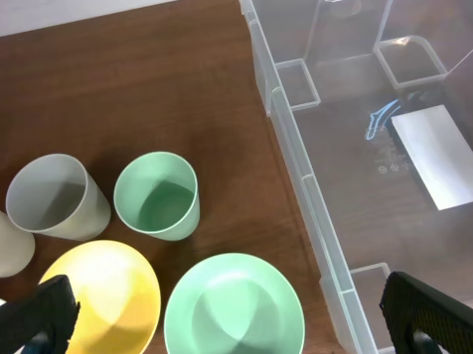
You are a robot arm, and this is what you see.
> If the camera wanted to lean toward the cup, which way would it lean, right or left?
Left
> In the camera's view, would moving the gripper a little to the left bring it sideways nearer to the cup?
Yes
